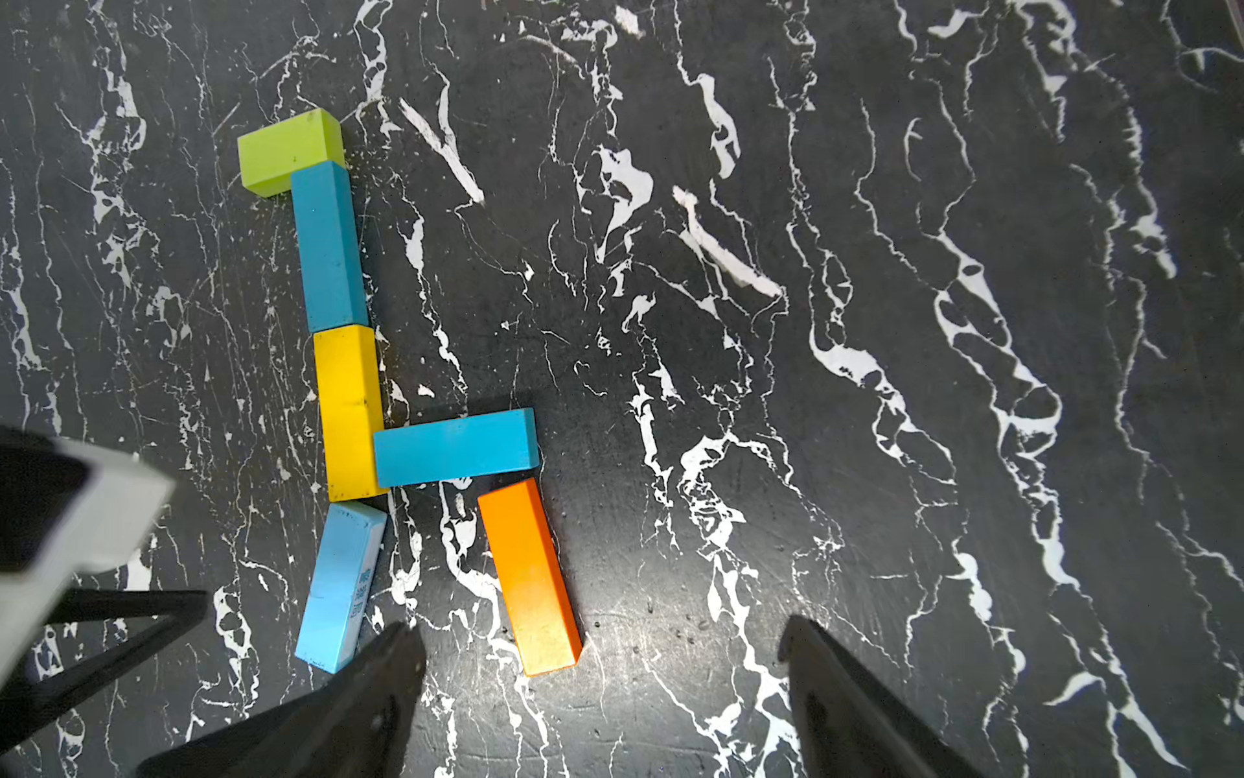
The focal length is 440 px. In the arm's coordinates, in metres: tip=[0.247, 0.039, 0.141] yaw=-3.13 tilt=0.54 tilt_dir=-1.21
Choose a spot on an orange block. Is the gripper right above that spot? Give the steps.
Orange block: pixel (512, 509)
Where the gripper would land: (658, 512)
Gap right in the image ≈ -0.074 m
Gap up in the image ≈ 0.001 m
Image right, in the arm's axes = (cos(yaw), sin(yaw)) = (cos(-3.13), sin(-3.13)) = (-1.000, -0.012)
Image up, in the arm's axes = (-sin(yaw), cos(yaw)) = (0.012, -1.000)
Move = gap right × image right + gap up × image up = -0.074 × (-1.000, -0.012) + 0.001 × (0.012, -1.000) = (0.074, 0.000) m
Goal = tip + move = (0.247, 0.039) + (0.074, 0.000) = (0.321, 0.039) m
Distance to move = √(0.074² + 0.000²) = 0.074 m
Lined up (within 0.02 m)? 0.074 ≥ 0.02, so no
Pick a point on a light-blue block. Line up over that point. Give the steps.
Light-blue block: pixel (356, 522)
Where the gripper would land: (658, 512)
Gap right in the image ≈ -0.166 m
Gap up in the image ≈ -0.010 m
Image right, in the arm's axes = (cos(yaw), sin(yaw)) = (cos(-3.13), sin(-3.13)) = (-1.000, -0.012)
Image up, in the arm's axes = (-sin(yaw), cos(yaw)) = (0.012, -1.000)
Move = gap right × image right + gap up × image up = -0.166 × (-1.000, -0.012) + (-0.010) × (0.012, -1.000) = (0.166, 0.012) m
Goal = tip + move = (0.247, 0.039) + (0.166, 0.012) = (0.413, 0.051) m
Distance to move = √(0.166² + 0.012²) = 0.166 m
Already lined up (within 0.02 m)? 0.166 ≥ 0.02, so no
